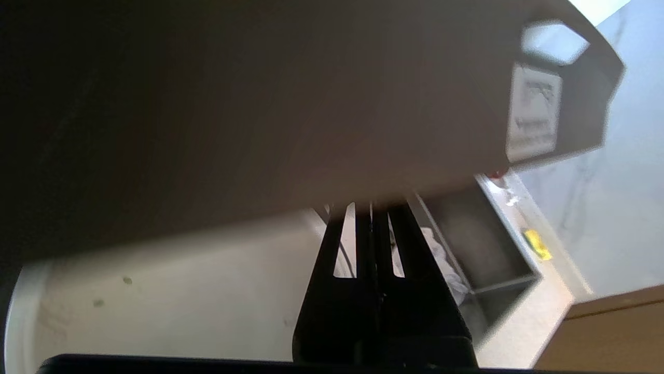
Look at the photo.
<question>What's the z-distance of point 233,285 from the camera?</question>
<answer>37.8 cm</answer>
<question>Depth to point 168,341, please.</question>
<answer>32.1 cm</answer>
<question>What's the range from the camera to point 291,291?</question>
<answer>37.5 cm</answer>
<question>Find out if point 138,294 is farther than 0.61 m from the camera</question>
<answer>no</answer>
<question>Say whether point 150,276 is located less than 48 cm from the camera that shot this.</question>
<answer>yes</answer>
